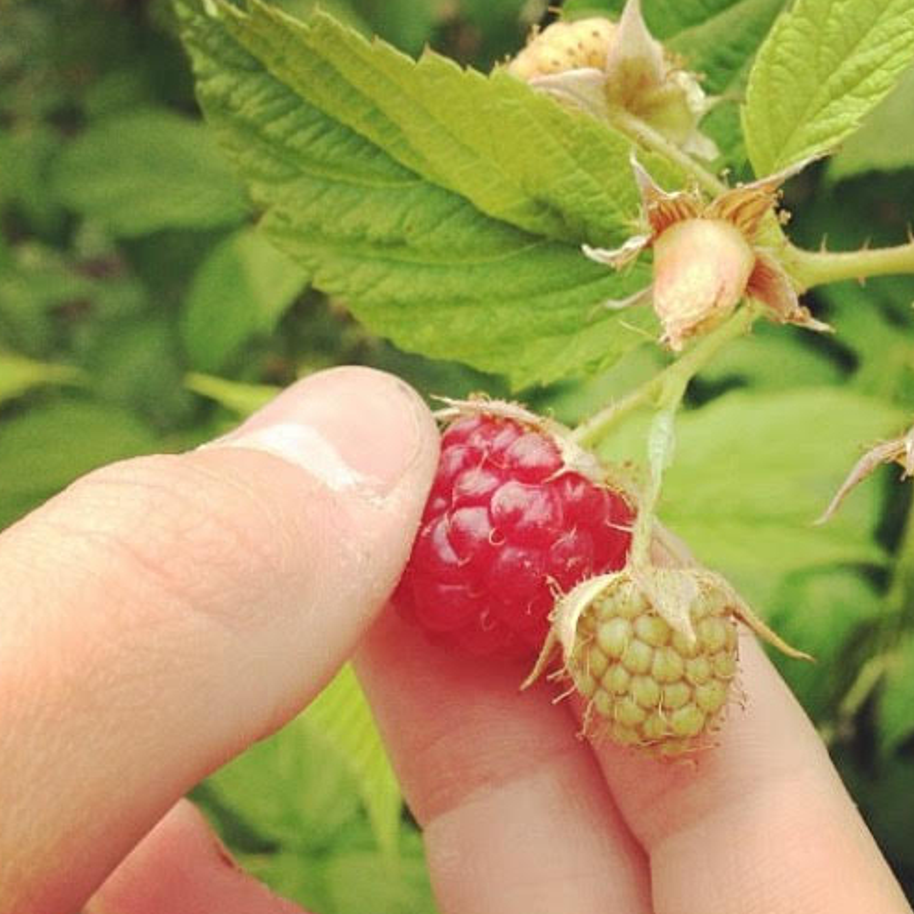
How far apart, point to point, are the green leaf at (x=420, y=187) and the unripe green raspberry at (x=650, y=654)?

Straight line: 4.5 cm.

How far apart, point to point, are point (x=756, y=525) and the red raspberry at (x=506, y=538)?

Straight line: 4.4 cm.

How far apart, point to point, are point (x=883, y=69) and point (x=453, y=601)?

Straight line: 5.2 cm.

